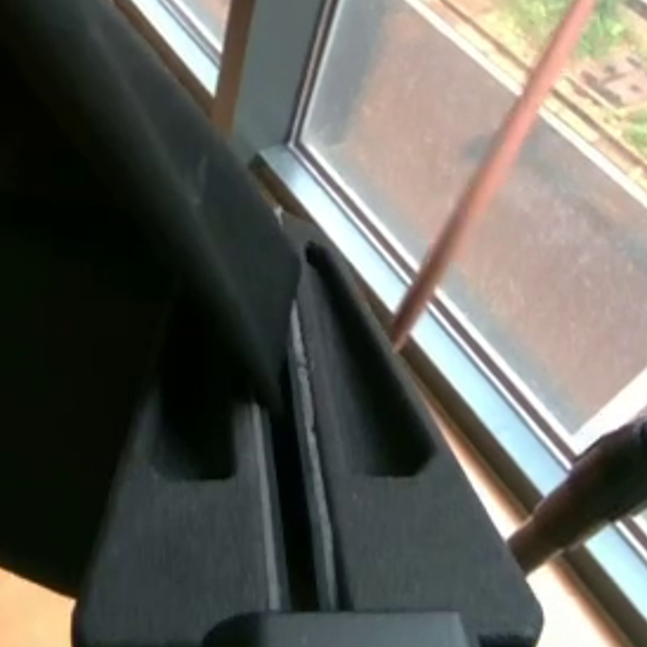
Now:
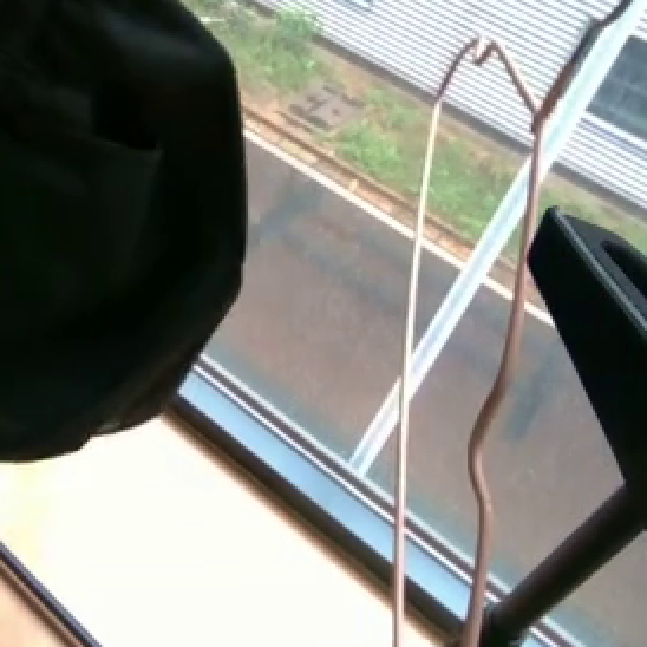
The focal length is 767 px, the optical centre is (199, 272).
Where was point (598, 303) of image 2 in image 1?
moved
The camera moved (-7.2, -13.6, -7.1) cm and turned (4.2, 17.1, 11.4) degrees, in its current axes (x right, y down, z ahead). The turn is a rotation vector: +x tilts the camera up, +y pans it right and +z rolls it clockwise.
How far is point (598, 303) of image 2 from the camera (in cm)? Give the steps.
In image 1: it moved, so can't triangulate
Depth by eye ≈ 14.1 cm
